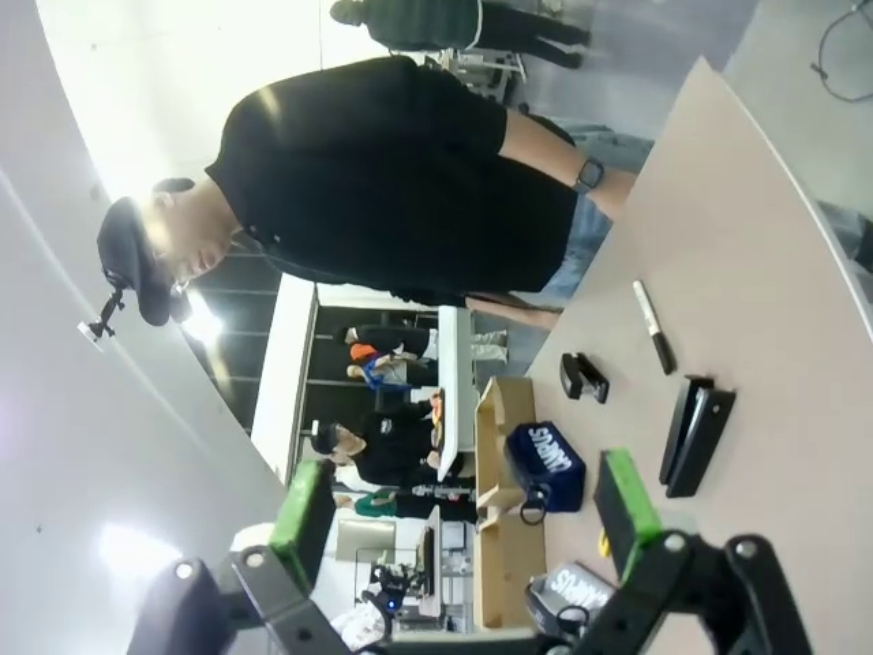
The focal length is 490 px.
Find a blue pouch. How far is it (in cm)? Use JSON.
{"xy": [547, 467], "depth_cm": 74.9}
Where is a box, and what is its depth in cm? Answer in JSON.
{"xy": [505, 408], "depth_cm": 95.9}
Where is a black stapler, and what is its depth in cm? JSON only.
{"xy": [701, 412], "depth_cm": 39.4}
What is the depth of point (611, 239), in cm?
65.6
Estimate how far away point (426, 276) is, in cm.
87.8
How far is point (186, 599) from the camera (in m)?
0.08
